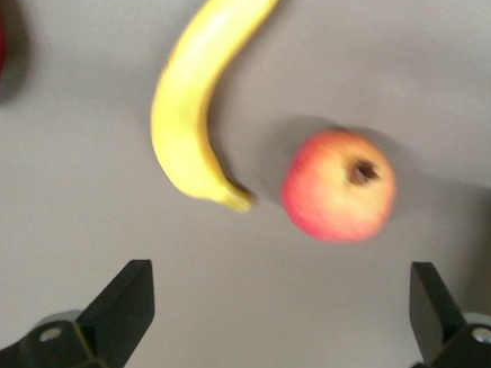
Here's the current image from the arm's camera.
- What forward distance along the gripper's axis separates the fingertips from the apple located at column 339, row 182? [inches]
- 4.4 in.
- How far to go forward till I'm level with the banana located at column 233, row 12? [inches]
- 5.2 in.
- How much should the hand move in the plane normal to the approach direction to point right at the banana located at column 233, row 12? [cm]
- Left 3.9 cm, up 12.1 cm.
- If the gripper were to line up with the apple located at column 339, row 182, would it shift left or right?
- Right.
